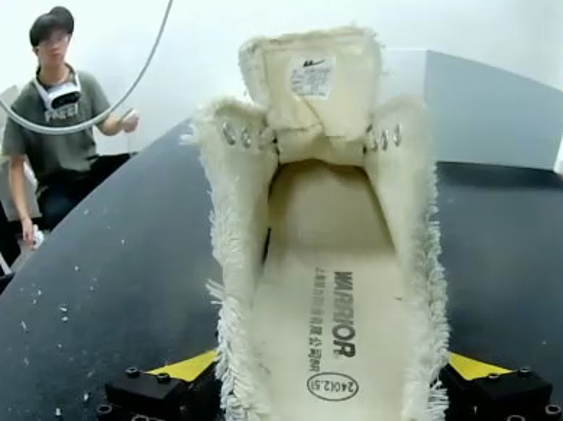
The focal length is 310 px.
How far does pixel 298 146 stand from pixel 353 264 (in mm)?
75

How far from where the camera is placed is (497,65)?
133.3 centimetres

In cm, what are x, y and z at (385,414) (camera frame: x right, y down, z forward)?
(3.2, 6.6, 7.9)

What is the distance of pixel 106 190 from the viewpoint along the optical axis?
32.6cm

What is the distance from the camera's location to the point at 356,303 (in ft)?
0.402

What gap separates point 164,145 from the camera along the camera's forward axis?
47.4cm

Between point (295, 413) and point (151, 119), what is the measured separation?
5.660 feet

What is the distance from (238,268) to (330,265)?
5.2cm

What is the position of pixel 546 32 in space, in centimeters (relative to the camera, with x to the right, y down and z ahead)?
(158.0, -124.9, 115.0)

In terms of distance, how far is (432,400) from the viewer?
6.8cm

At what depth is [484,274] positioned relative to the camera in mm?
163

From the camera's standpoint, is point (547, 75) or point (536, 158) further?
point (547, 75)

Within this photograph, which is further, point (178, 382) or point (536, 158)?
point (536, 158)

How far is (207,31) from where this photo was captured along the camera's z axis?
132.8 centimetres

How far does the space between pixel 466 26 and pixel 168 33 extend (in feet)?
5.170

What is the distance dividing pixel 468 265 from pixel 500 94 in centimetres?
28.5

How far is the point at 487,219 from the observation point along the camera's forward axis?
0.739 ft

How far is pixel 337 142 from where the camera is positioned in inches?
6.73

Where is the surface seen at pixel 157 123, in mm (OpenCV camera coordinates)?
(-694, -486, 1551)

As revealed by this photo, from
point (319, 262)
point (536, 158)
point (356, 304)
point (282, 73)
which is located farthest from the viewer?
point (536, 158)

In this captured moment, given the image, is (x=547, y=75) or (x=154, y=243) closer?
(x=154, y=243)

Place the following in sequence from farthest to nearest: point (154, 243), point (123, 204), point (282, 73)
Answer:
point (123, 204)
point (154, 243)
point (282, 73)

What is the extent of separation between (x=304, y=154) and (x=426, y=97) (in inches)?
9.01
